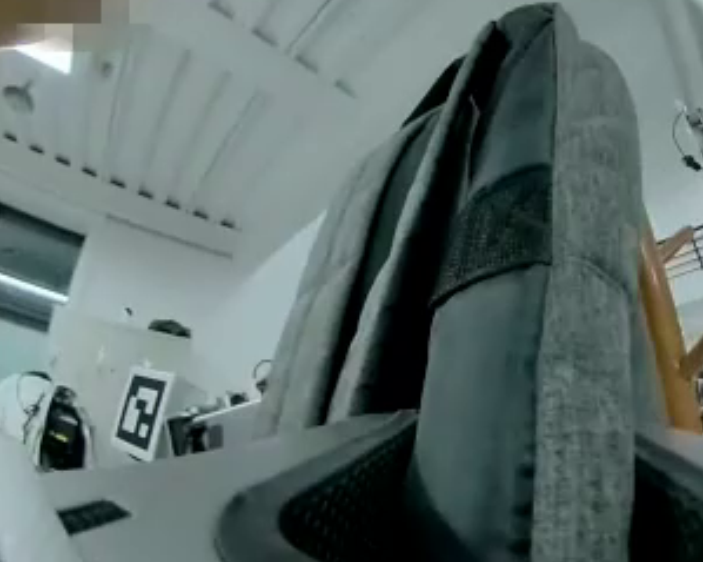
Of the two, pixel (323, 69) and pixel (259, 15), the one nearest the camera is pixel (259, 15).
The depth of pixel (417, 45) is 4.6 feet.
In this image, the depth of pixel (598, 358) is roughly 0.2 feet.
